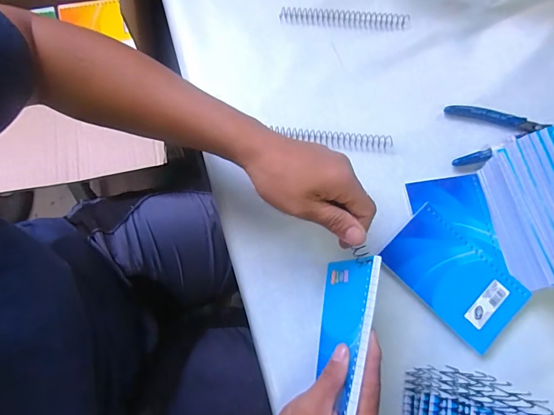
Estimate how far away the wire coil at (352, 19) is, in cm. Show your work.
Edges: (279, 14), (408, 23)
Physical span ≈ 15.5 cm
Apparent span = sqrt((408 - 279)^2 + (23 - 14)^2) = 129 px
Focal length ≈ 360 px
Depth = focal length * physical span / apparent span = 360 * 15.5 / 129 = 43.3 cm
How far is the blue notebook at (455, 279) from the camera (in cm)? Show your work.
Edges: (405, 225), (510, 321)
Physical span ≈ 14.1 cm
Apparent span = sqrt((510 - 405)^2 + (321 - 225)^2) = 142 px
Depth = focal length * physical span / apparent span = 360 * 14.1 / 142 = 35.7 cm
